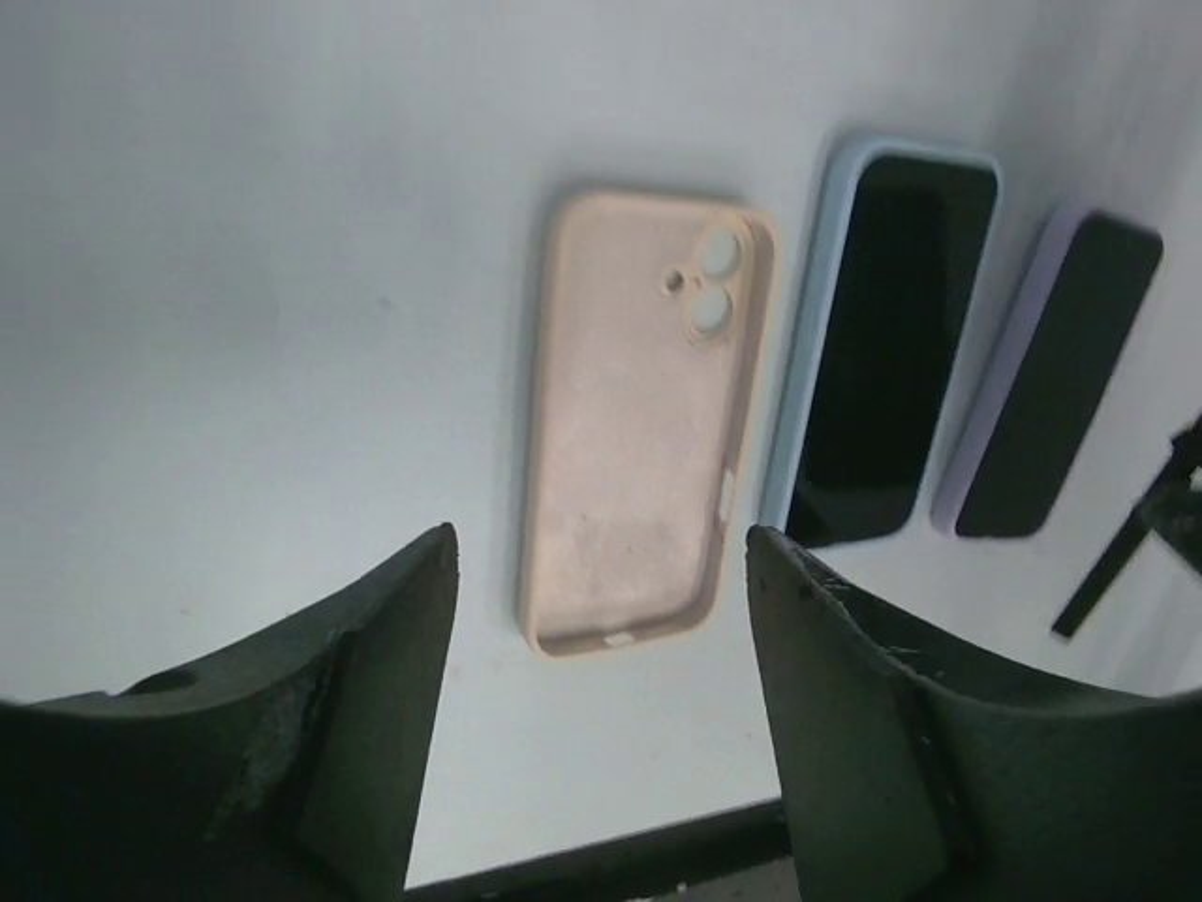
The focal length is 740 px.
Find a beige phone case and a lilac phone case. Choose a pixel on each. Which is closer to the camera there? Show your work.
Beige phone case: at (648, 356), depth ≈ 23.4 cm
Lilac phone case: at (1062, 226), depth ≈ 29.1 cm
Compare the depths: 23.4 < 29.1
Closer to the camera: beige phone case
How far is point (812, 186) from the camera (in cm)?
23.9
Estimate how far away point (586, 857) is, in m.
0.315
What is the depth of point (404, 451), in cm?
20.9
